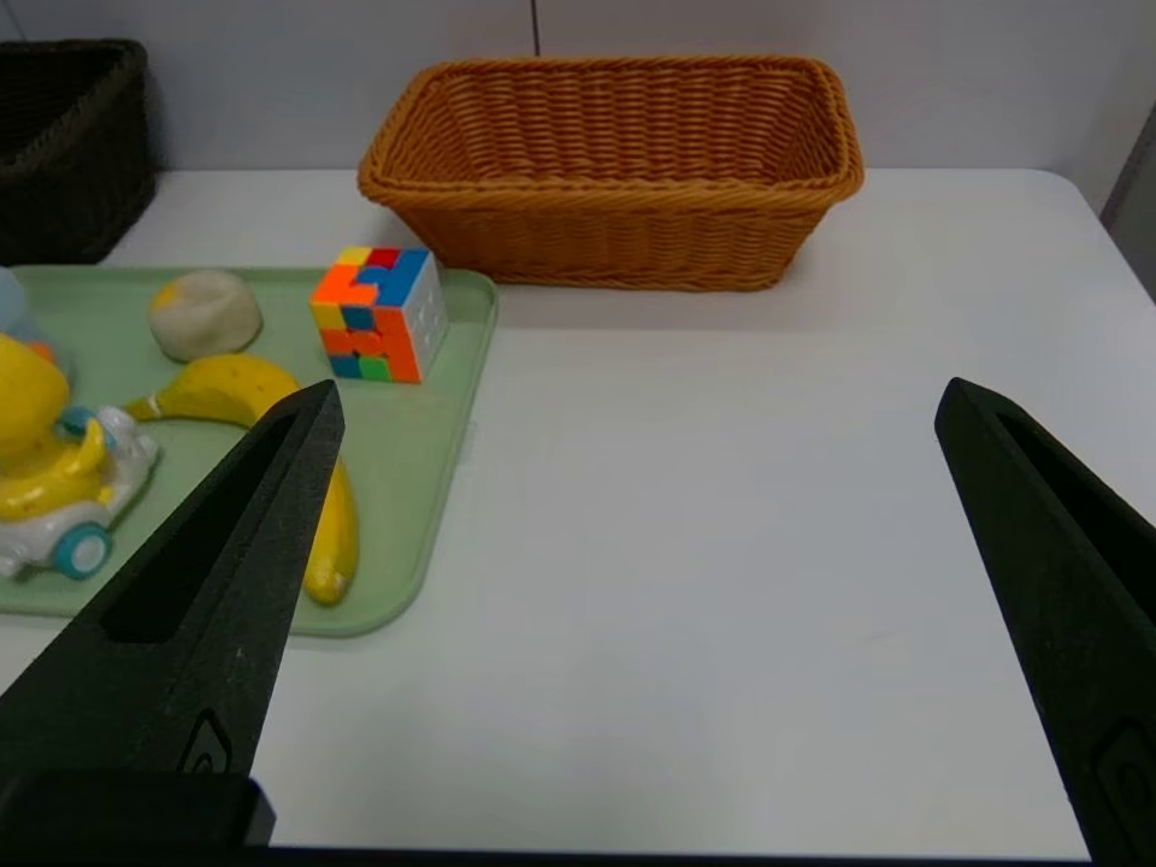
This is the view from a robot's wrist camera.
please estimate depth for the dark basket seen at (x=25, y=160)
Approx. 48.4 centimeters
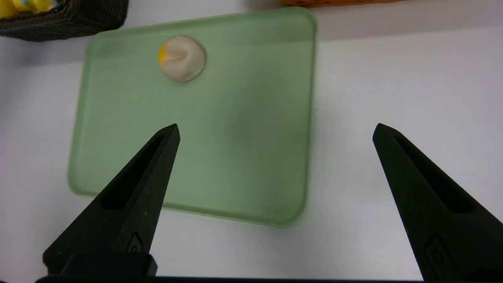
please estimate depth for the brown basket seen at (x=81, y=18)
Approx. 35.0 centimeters
